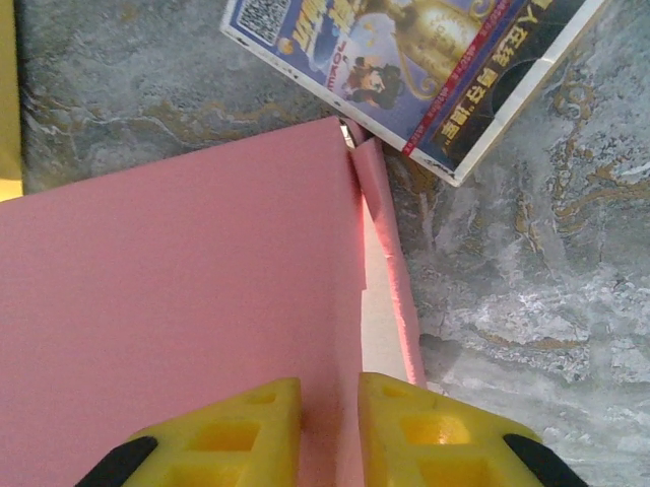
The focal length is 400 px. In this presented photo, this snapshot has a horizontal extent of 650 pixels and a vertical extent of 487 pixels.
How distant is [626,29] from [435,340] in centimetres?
11.9

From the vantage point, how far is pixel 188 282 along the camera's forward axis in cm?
12.7

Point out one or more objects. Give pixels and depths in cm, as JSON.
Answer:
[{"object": "printed package", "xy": [426, 61], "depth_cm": 10.5}, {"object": "paper box", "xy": [173, 295], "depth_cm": 12.8}]

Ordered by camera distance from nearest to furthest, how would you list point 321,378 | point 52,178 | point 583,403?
point 321,378, point 583,403, point 52,178

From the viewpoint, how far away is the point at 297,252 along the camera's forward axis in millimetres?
116

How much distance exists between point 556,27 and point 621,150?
4.4 centimetres

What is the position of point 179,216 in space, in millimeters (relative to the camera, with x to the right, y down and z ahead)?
(-49, -9, 132)

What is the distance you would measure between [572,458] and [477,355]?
61 mm

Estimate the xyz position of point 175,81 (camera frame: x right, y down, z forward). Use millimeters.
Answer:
(-60, -65, 157)

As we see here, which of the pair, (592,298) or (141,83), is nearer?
(592,298)

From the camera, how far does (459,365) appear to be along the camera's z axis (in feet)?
0.544

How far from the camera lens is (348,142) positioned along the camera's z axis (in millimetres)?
126

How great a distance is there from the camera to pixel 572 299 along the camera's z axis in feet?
0.449

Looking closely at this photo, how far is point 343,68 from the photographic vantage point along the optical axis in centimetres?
11.4

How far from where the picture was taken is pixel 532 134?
120 mm

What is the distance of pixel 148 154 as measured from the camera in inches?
6.99

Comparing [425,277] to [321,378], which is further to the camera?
[425,277]
